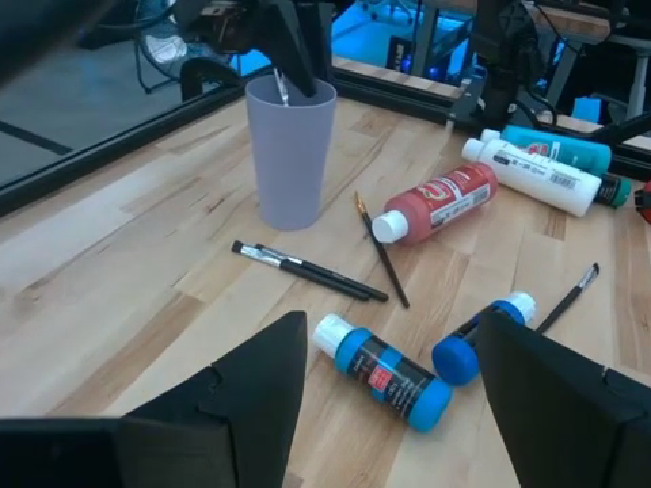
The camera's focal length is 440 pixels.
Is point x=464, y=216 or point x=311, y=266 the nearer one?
point x=311, y=266
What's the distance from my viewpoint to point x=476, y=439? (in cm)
28
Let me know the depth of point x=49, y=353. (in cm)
31
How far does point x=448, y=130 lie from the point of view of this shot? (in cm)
65
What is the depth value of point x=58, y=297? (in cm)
35
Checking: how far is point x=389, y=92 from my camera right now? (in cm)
72
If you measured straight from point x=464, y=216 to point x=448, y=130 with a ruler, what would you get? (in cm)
23
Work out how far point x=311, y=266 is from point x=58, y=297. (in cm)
20
